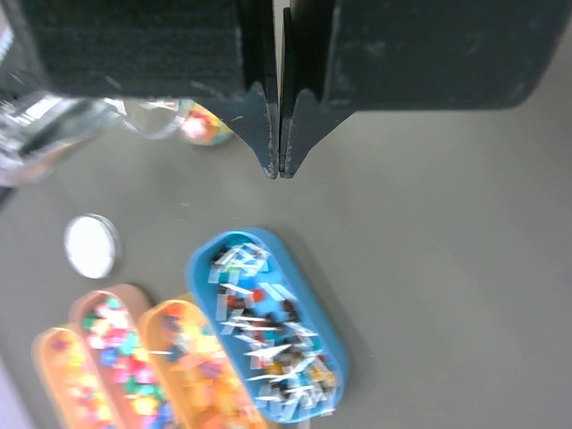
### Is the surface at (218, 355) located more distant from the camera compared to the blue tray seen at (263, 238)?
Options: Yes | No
Yes

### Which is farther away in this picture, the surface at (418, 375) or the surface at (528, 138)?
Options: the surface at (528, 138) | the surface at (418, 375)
the surface at (418, 375)

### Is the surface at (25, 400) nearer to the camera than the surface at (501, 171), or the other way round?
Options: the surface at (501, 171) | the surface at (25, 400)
the surface at (501, 171)

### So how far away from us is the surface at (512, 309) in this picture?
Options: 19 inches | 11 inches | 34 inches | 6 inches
11 inches

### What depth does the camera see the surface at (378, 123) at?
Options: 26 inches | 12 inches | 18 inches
12 inches

